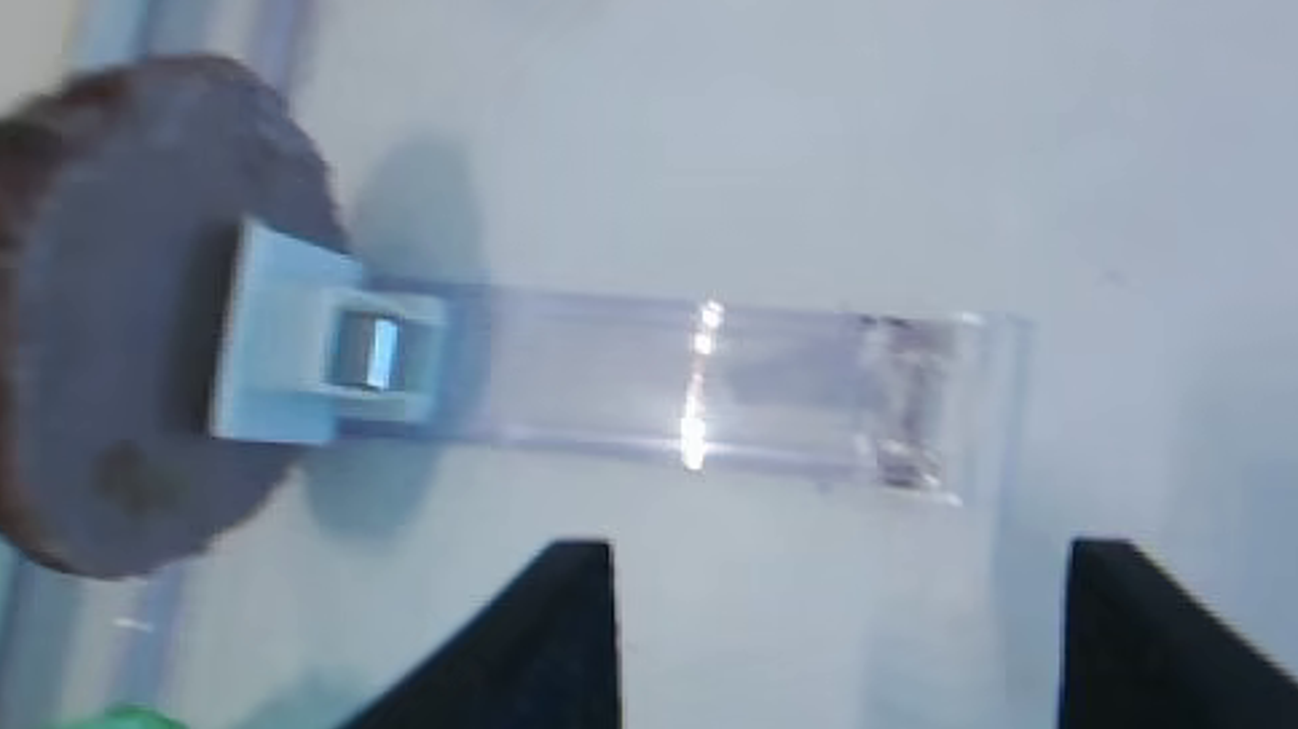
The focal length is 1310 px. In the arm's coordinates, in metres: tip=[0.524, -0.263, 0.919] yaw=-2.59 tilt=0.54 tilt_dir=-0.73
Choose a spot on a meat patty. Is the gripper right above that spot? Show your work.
Meat patty: pixel (124, 304)
Where the gripper would land: (948, 576)
Gap right in the picture ~ -0.120 m
Gap up in the picture ~ 0.043 m
Picture right, in the arm's axes = (cos(yaw), sin(yaw)) = (cos(-2.59), sin(-2.59)) = (-0.852, -0.524)
Picture up, in the arm's axes = (-sin(yaw), cos(yaw)) = (0.524, -0.852)
Move = gap right * picture right + gap up * picture up = -0.120 * (-0.852, -0.524) + 0.043 * (0.524, -0.852) = (0.125, 0.026) m
Target = tip + move = (0.524, -0.263) + (0.125, 0.026) = (0.649, -0.237) m
Length of the move = sqrt(0.125**2 + 0.026**2) = 0.128 m
Lined up (within 0.02 m)? 0.128 >= 0.02, so no
